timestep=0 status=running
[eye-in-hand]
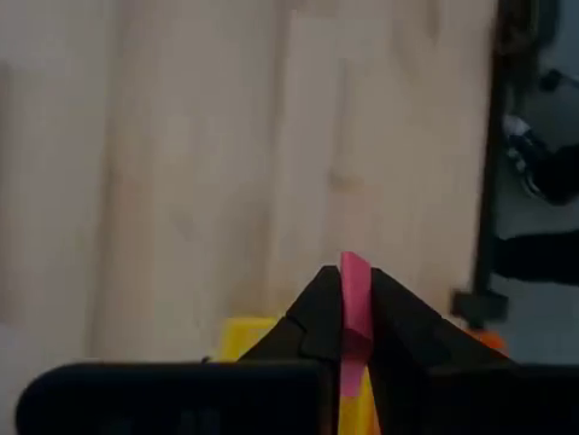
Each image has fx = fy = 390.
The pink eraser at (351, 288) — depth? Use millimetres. About 91 millimetres.
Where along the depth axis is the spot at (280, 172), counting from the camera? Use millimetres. About 345 millimetres.
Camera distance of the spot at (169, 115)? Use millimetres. About 331 millimetres.
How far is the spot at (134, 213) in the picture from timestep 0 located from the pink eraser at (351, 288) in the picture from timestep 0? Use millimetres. About 279 millimetres.
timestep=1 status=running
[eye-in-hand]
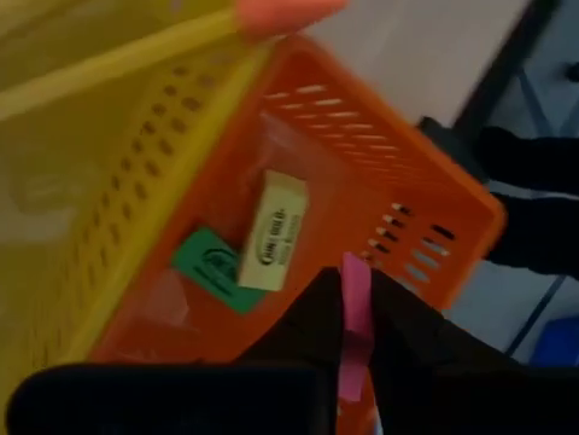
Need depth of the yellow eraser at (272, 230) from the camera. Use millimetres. About 166 millimetres.
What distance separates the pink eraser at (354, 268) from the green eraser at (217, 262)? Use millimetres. About 84 millimetres.
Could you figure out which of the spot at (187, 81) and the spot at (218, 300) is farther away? The spot at (218, 300).
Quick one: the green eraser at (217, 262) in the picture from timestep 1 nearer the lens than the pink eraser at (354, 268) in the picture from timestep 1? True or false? False.
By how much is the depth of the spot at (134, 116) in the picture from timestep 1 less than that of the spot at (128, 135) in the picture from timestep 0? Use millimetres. 182 millimetres.
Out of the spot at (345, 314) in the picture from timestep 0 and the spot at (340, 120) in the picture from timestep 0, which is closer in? The spot at (345, 314) in the picture from timestep 0.
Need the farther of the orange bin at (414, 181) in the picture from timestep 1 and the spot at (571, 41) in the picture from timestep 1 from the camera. The spot at (571, 41) in the picture from timestep 1.
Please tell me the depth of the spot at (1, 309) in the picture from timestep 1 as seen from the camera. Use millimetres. About 151 millimetres.
